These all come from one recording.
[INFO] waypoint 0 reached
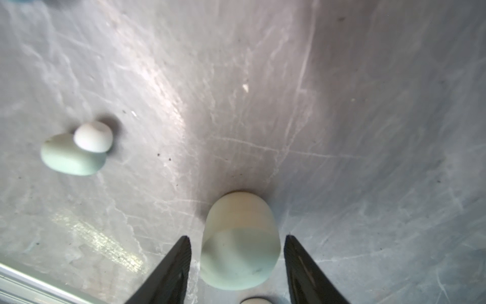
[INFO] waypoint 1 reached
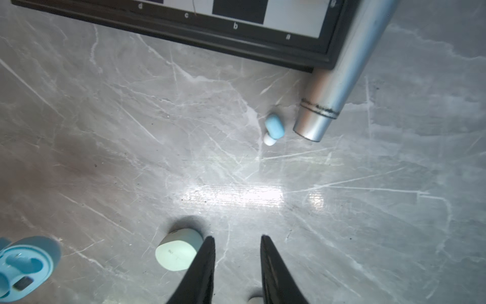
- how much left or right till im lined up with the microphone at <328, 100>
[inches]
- 2.7 inches to the right
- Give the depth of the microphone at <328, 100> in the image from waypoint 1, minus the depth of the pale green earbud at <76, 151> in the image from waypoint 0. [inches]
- 2.2 inches
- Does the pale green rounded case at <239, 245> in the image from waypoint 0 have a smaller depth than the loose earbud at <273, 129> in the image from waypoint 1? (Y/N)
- Y
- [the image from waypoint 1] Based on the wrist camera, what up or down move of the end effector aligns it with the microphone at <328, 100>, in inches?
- 2.4 inches up
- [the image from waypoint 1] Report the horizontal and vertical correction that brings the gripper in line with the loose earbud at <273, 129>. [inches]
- 1.4 inches to the right, 1.3 inches up
